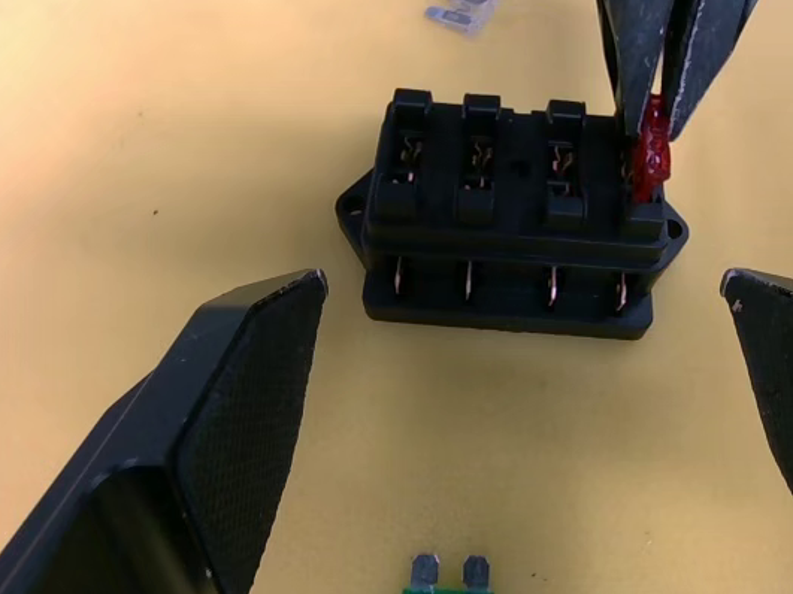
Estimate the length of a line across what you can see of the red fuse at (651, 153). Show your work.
Real size ≈ 2.1 cm
Edges: (651, 96), (651, 199)
Apparent size = 199 − 96 = 103 px
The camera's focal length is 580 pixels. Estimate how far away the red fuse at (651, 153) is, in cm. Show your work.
Distance = focal length × real size / apparent size = 580 × 2.1 / 103 = 11.8 cm
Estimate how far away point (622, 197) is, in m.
0.13
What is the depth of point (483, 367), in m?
0.14
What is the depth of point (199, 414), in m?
0.06
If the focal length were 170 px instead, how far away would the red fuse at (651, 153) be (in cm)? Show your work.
Distance = focal length × real size / apparent size = 170 × 2.1 / 103 = 3.5 cm
